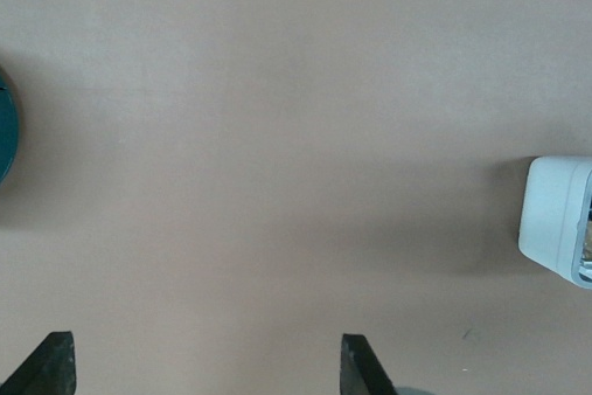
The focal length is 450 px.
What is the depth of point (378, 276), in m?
0.644
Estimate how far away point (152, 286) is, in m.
0.652
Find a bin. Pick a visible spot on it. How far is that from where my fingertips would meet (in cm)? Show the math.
Where the fingertips would meet: at (207, 363), depth: about 16.4 cm
Bin: at (559, 217), depth: about 54.4 cm
Forward = object depth - fingertip depth = 54.4 - 16.4 = 38.0 cm
Right of the fingertips: about 40.4 cm
Down from the fingertips: about -3.1 cm
Total distance = sqrt(forward^2 + right^2 + down^2) = sqrt(38.0^2 + 40.4^2 + (-3.1)^2) = 55.5 cm
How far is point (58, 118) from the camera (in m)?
0.614
